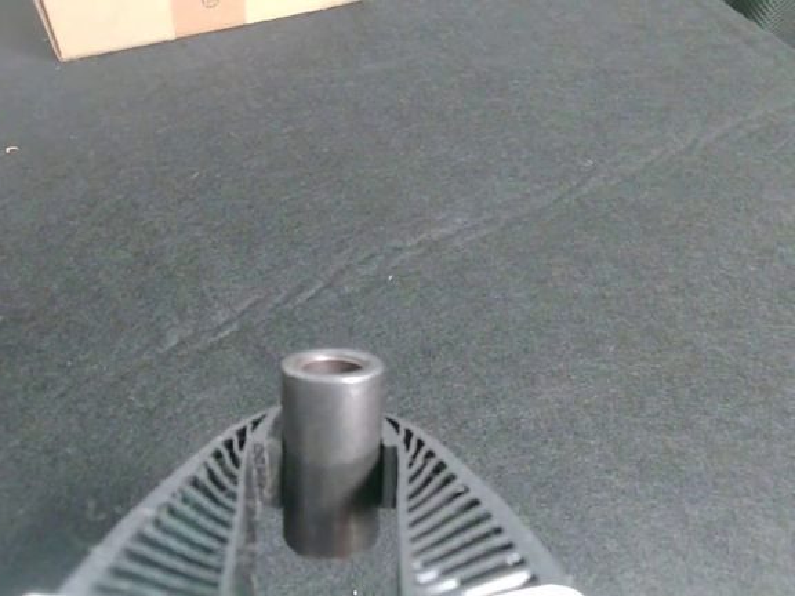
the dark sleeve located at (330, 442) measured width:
19 mm.
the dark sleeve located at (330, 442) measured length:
41 mm.
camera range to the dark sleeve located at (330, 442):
117 mm.
